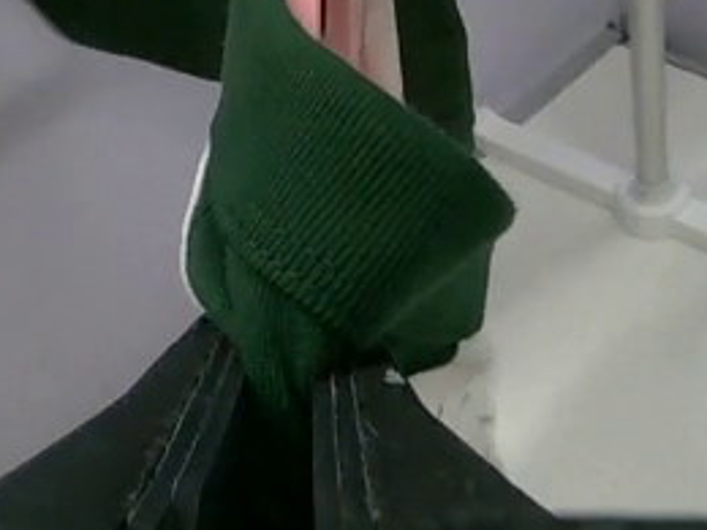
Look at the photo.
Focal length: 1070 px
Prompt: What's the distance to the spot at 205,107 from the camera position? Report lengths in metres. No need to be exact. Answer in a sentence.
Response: From where the picture was taken, the spot at 205,107 is about 0.75 m away.

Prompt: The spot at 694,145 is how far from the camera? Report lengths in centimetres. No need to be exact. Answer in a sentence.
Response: In this image, the depth of the spot at 694,145 is roughly 91 cm.

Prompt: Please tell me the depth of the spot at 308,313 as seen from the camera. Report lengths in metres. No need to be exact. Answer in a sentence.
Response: The range from the camera to the spot at 308,313 is 0.13 m.

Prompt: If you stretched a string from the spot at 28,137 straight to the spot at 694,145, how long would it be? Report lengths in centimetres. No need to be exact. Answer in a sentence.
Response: The actual distance between the spot at 28,137 and the spot at 694,145 is close to 56 cm.

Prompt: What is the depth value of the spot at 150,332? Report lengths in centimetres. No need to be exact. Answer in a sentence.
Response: Seen from the camera, the spot at 150,332 lies at a depth of 81 cm.

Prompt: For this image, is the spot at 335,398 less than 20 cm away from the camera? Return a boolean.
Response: True

